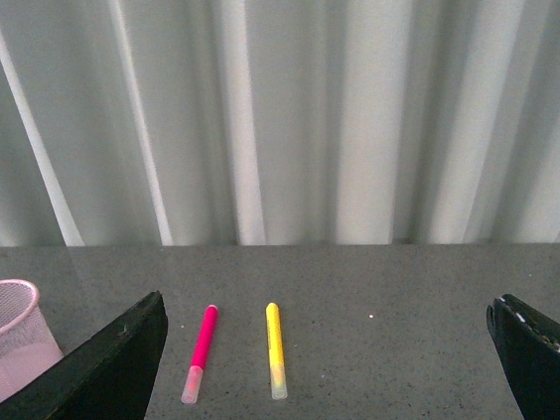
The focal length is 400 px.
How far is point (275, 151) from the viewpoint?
584 mm

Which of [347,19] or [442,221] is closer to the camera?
[347,19]

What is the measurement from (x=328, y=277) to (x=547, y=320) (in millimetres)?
497

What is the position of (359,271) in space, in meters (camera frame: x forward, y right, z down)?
(0.584, 0.119, 0.092)

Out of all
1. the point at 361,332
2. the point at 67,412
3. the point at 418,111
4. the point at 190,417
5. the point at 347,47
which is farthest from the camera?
the point at 418,111

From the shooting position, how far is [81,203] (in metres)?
0.64

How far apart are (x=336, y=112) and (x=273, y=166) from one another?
120mm

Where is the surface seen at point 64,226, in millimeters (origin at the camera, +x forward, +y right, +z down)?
(653, -354, 28)

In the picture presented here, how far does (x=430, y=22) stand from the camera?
0.52m

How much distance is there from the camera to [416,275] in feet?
1.88

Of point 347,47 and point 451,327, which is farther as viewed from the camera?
point 347,47

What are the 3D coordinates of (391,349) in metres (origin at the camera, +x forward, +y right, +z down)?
(0.449, 0.129, 0.161)

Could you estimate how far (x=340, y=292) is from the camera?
1.780 ft

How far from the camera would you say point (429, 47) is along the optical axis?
540 millimetres

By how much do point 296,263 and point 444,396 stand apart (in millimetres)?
280

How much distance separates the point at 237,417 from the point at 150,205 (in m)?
0.40

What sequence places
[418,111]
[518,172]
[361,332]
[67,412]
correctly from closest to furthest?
1. [67,412]
2. [361,332]
3. [418,111]
4. [518,172]

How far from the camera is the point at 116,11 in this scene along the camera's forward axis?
19.21 inches

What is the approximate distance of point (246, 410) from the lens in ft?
1.27

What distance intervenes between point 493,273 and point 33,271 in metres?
0.70

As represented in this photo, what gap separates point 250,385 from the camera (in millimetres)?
413

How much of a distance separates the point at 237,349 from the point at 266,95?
327 mm

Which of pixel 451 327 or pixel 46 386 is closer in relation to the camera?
pixel 46 386
